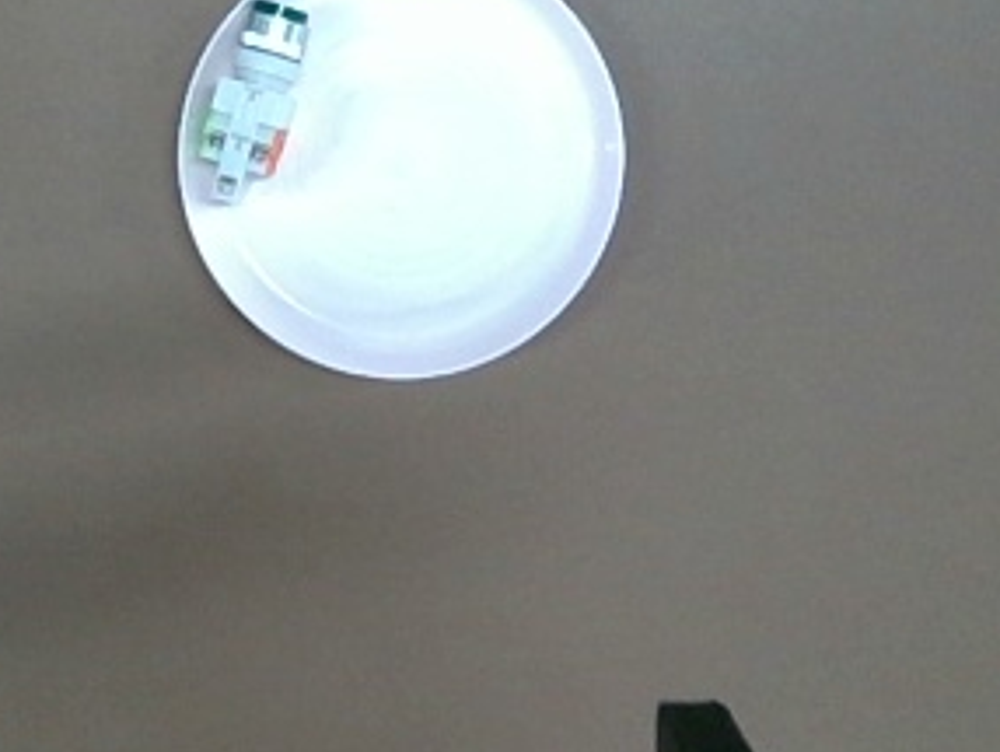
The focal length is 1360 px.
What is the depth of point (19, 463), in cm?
59.6
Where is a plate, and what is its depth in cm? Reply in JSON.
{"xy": [428, 225], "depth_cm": 57.7}
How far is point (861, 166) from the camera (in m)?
0.571
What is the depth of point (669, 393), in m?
0.583
